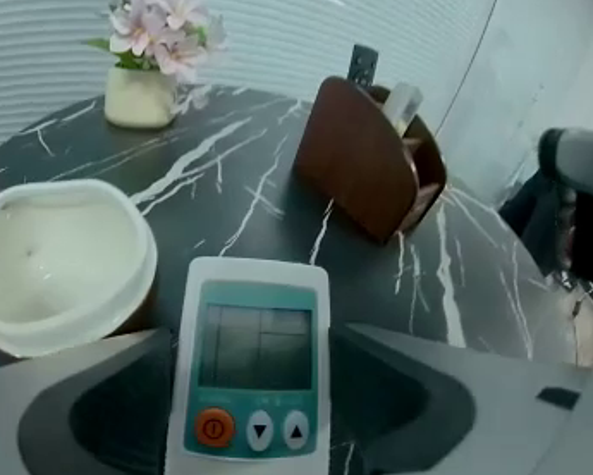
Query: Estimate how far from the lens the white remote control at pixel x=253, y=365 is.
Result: about 8.5 centimeters
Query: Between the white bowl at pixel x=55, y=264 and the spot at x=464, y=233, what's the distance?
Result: about 45.5 centimeters
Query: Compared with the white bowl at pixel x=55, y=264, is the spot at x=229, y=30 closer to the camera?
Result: nope
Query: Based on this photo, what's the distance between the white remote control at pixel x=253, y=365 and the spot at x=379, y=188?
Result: about 21.9 centimeters
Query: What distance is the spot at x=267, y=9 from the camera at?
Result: about 46.4 centimeters
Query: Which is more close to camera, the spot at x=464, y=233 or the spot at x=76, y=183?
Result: the spot at x=76, y=183
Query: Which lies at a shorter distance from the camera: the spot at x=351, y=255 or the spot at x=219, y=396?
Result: the spot at x=219, y=396
